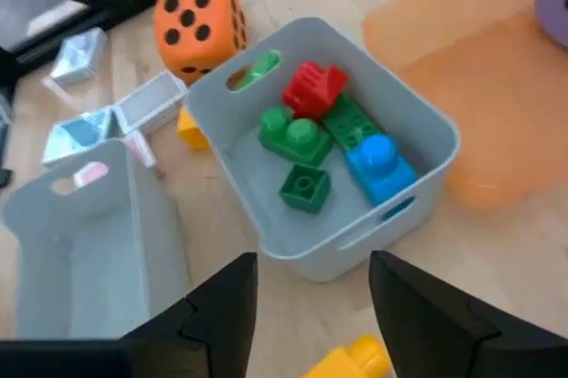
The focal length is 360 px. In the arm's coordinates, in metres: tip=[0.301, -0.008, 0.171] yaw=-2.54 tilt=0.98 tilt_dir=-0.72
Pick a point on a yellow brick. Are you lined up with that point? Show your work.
Yellow brick: at (343, 369)
Spot straight below the gripper: (375, 352)
Offset right in the image ~ -0.019 m
Offset up in the image ~ -0.009 m
Image right, in the arm's axes = (cos(yaw), sin(yaw)) = (cos(-2.54), sin(-2.54)) = (-0.824, -0.566)
Image up, in the arm's axes = (-sin(yaw), cos(yaw)) = (0.566, -0.824)
Move = offset right * image right + offset up * image up = -0.019 * (-0.824, -0.566) + (-0.009) * (0.566, -0.824) = (0.011, 0.018) m
Goal = tip + move = (0.301, -0.008) + (0.011, 0.018) = (0.312, 0.010) m
Length of the move = sqrt(0.011**2 + 0.018**2) = 0.021 m
Lined up (within 0.02 m)? 0.021 >= 0.02, so no
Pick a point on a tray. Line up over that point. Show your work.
Tray: at (417, 123)
Spot straight below the gripper: (375, 352)
Offset right in the image ~ 0.055 m
Offset up in the image ~ 0.136 m
Image right, in the arm's axes = (cos(yaw), sin(yaw)) = (cos(-2.54), sin(-2.54)) = (-0.824, -0.566)
Image up, in the arm's axes = (-sin(yaw), cos(yaw)) = (0.566, -0.824)
Move = offset right * image right + offset up * image up = 0.055 * (-0.824, -0.566) + 0.136 * (0.566, -0.824) = (0.032, -0.143) m
Goal = tip + move = (0.301, -0.008) + (0.032, -0.143) = (0.333, -0.151) m
Length of the move = sqrt(0.032**2 + (-0.143)**2) = 0.147 m
Already lined up (within 0.02 m)? 0.147 >= 0.02, so no
